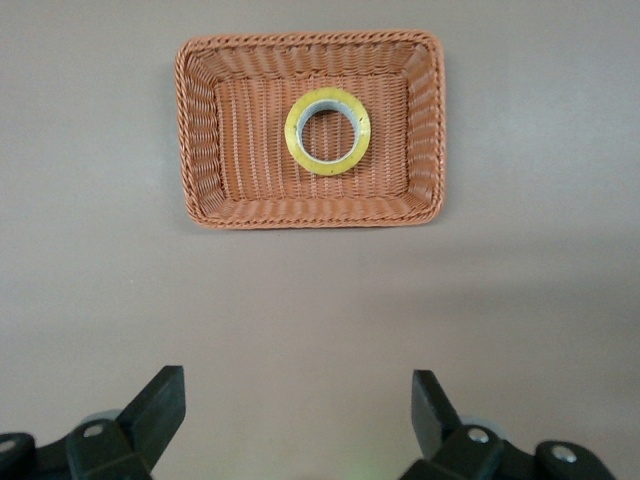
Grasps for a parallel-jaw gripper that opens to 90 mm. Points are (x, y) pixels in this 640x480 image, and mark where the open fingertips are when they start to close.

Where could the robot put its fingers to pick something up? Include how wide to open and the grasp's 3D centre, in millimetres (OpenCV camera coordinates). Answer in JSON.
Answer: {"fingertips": [[279, 134], [310, 134]], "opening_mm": 42, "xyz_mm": [-39, -151, 534]}

